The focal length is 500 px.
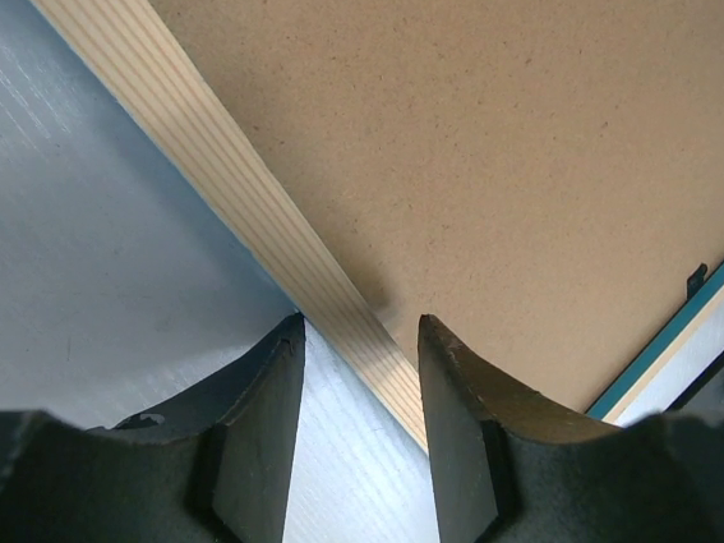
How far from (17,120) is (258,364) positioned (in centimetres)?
6.6

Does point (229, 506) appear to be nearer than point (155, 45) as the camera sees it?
Yes

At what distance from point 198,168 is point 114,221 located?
0.074ft

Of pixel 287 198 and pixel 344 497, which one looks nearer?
pixel 287 198

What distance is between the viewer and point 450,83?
14.1cm

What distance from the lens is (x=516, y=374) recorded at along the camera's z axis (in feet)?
0.71

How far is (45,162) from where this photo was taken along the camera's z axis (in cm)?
10.0

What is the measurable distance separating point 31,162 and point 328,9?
0.07 metres

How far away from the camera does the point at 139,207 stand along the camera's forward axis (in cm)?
11.3

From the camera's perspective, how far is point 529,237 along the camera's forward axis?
0.611 feet

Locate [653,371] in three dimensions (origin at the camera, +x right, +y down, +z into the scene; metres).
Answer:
(0.162, 0.055, 0.275)

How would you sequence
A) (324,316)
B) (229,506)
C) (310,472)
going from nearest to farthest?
(229,506) → (324,316) → (310,472)

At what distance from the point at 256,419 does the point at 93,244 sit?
5.6cm

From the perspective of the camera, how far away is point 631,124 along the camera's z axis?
19.7 cm

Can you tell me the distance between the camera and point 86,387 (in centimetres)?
12.3

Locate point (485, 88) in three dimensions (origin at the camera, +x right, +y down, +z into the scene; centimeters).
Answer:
(3.7, -5.5, 14.8)

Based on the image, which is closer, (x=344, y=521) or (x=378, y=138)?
(x=378, y=138)

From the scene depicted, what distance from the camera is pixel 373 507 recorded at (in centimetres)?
20.9

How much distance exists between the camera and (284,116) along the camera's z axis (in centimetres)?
11.9

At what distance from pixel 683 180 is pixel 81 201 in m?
0.25

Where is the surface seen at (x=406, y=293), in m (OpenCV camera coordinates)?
(0.014, 0.007, 0.162)

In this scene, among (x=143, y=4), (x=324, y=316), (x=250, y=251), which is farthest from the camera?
(x=324, y=316)

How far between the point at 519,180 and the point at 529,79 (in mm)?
33
